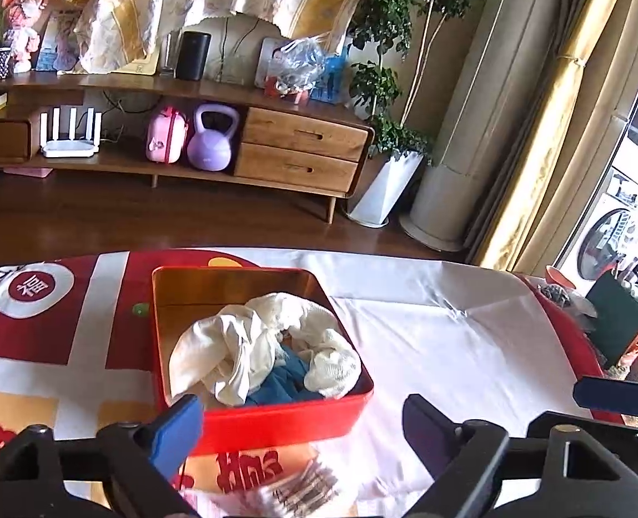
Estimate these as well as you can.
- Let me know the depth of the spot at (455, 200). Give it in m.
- That's 1.823 meters.
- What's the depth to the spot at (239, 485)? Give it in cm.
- 28.6 centimeters, roughly.
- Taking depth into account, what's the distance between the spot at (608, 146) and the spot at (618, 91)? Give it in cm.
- About 25.9 centimeters.
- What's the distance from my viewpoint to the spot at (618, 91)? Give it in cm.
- About 133.5 centimeters from the camera.
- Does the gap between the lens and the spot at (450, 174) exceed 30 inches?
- Yes.
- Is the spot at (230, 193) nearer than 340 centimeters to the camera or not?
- Yes.
